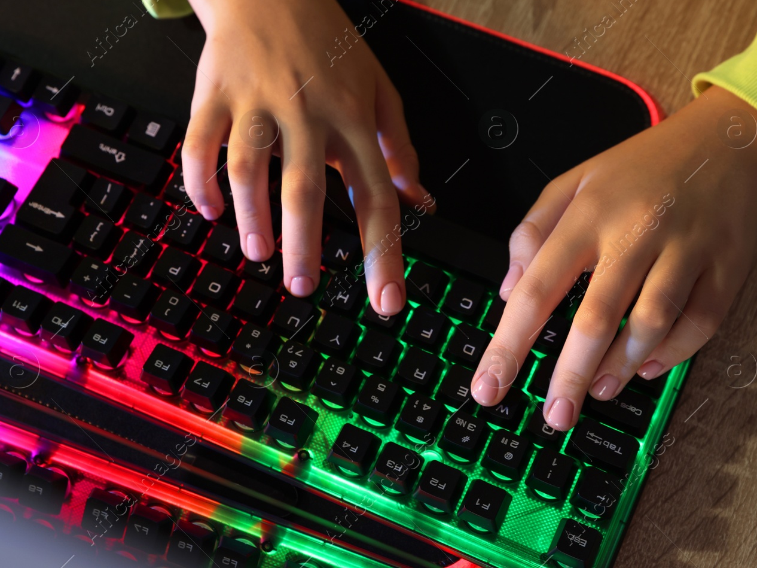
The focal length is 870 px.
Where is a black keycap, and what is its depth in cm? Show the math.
Position in the image: (115, 158)
Edges: (66, 139), (165, 178)
Apparent size = √((165 − 66)² + (178 − 139)²) = 106 px
Actual size ≈ 4.7 cm
Depth = focal length × actual size ÷ apparent size = 870 × 4.7 ÷ 106 = 38.6 cm
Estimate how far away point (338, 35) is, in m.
0.42
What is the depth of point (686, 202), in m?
0.38
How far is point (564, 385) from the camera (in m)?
0.34
